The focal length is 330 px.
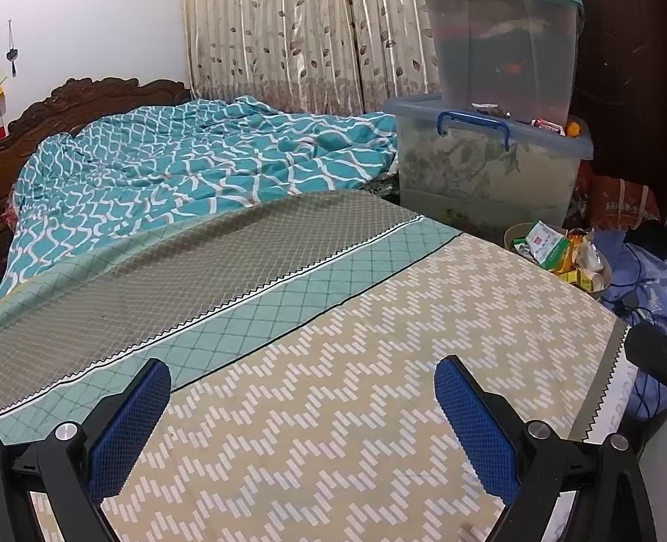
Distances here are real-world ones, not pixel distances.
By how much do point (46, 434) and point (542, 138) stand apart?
81.8 cm

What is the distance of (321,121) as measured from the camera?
1.04 meters

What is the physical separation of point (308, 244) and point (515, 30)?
0.59m

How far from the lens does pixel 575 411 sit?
22.6 centimetres

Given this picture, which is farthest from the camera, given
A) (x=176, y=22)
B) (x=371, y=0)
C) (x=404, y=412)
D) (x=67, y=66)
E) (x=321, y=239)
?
(x=176, y=22)

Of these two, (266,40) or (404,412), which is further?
(266,40)

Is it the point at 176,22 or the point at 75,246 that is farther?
the point at 176,22

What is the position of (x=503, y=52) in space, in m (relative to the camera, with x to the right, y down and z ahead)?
(0.352, -0.434, 0.492)

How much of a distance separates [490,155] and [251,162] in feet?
2.06

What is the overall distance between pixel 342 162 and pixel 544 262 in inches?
20.79

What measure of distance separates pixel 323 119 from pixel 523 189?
736 millimetres

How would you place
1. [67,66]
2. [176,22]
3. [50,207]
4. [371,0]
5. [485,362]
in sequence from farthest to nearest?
[176,22], [67,66], [371,0], [50,207], [485,362]

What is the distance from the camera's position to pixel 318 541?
6.46 inches

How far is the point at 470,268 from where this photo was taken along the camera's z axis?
0.42 meters

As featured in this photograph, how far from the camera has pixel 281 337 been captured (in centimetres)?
33.5

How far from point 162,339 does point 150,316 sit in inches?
2.14

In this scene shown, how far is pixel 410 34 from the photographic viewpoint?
1.07 metres

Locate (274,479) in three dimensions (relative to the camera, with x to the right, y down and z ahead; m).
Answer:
(-0.040, 0.152, 0.204)

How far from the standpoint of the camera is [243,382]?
0.925 feet

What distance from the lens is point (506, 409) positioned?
0.08 metres

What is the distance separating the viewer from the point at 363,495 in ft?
0.63

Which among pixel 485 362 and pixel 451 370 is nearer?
pixel 451 370

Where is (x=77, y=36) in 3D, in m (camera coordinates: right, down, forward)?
(-1.627, -1.565, 1.256)
